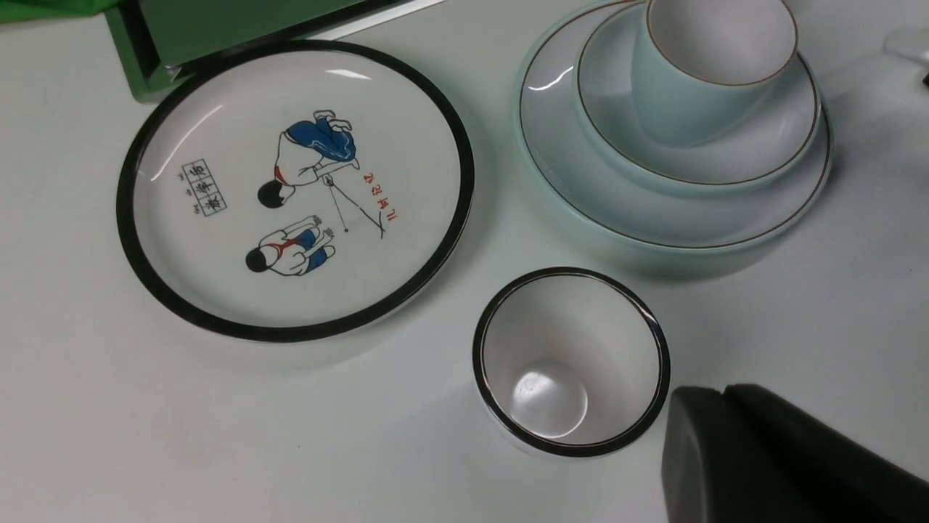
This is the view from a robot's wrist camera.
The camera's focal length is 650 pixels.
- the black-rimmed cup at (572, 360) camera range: 31.9 centimetres.
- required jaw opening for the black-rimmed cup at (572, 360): 7.8 centimetres.
